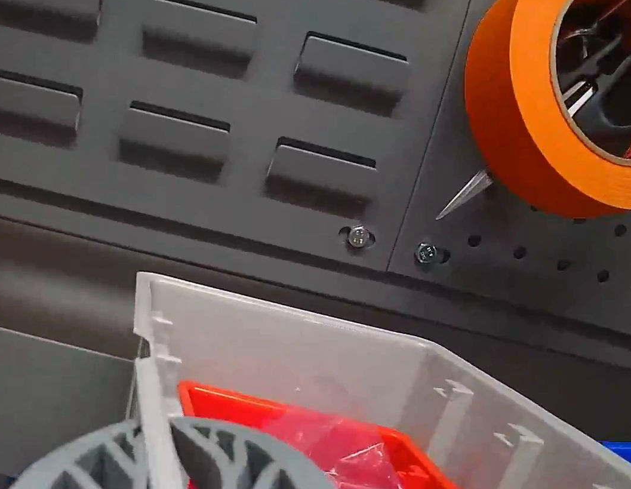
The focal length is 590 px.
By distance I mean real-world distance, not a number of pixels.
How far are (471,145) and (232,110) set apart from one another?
0.385ft

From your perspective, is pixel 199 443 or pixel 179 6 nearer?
pixel 199 443

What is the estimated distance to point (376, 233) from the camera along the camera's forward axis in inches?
11.93

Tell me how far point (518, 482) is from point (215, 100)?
7.85 inches

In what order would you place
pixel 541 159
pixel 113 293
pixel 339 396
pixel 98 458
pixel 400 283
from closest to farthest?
pixel 98 458, pixel 541 159, pixel 339 396, pixel 400 283, pixel 113 293

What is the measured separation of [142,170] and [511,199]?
18.4cm

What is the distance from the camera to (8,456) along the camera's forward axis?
26.5 cm

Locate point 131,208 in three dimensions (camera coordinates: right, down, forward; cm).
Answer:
(-8.8, -1.8, 27.8)

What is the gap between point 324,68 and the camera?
0.911 feet

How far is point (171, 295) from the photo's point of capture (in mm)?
241

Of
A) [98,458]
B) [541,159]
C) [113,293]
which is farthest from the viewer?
[113,293]

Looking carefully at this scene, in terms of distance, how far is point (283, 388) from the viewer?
10.00 inches

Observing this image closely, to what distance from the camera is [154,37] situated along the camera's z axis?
0.261m

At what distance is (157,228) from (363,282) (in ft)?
0.360

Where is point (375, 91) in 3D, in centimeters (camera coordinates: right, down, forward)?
(3.0, -7.2, 28.6)

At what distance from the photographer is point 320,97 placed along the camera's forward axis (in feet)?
0.927

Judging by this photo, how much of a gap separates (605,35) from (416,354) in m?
0.166

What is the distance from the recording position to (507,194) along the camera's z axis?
31.0 centimetres

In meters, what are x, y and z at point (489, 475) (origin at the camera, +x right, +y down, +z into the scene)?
(0.059, 0.076, 0.200)

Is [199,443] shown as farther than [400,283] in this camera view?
No

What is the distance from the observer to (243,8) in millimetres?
267

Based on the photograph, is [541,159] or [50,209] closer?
[541,159]

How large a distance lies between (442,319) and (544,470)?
0.470 ft
